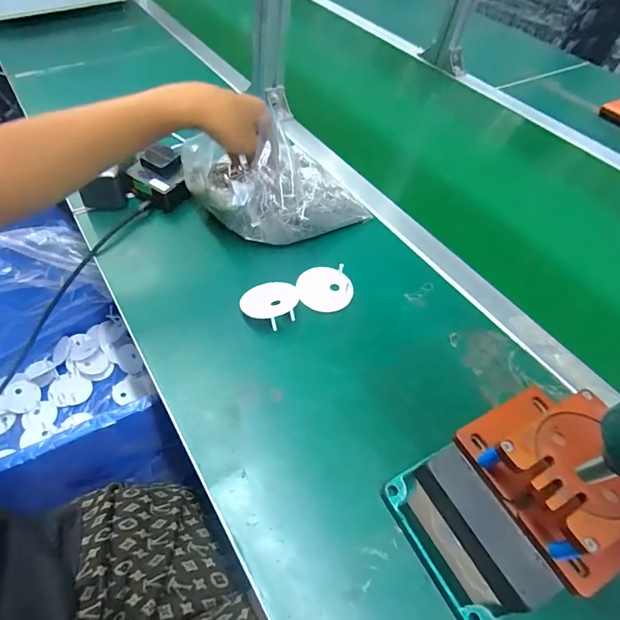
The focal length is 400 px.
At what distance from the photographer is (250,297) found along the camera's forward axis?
43.6 cm

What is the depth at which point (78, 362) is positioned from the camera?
81.0 cm

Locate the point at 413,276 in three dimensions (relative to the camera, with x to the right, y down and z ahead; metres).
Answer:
(0.122, -0.040, 0.493)

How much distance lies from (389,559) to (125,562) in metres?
0.27

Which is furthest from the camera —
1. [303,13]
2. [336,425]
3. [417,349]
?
[303,13]

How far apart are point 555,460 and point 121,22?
1.11m

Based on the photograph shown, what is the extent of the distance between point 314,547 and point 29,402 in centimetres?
72.1

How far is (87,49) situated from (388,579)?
41.82 inches

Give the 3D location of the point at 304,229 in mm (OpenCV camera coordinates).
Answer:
(-8, -97, 488)

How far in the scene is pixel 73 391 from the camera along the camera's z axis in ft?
2.61

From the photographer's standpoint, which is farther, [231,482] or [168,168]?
[168,168]

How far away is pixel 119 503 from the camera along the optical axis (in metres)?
0.46

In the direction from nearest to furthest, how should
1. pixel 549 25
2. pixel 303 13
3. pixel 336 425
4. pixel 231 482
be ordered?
pixel 231 482 < pixel 336 425 < pixel 303 13 < pixel 549 25

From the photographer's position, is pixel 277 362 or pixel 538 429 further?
pixel 277 362

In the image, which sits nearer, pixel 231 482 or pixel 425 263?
pixel 231 482

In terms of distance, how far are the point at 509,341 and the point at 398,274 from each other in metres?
0.14

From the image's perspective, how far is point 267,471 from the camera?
1.126 feet

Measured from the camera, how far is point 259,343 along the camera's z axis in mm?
417

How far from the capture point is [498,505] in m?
0.29

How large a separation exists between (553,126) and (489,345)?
56.5 cm

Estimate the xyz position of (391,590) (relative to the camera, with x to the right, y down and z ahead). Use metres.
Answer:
(0.058, 0.205, 0.304)

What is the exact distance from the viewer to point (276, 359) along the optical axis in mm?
410

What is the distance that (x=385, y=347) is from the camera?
1.417 ft
